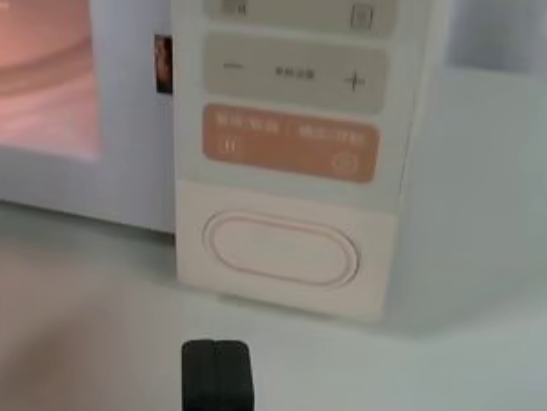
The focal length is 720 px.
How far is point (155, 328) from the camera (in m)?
0.29
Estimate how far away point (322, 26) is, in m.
0.22
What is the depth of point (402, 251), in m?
0.33
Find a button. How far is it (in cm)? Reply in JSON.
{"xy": [262, 244], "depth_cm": 26.6}
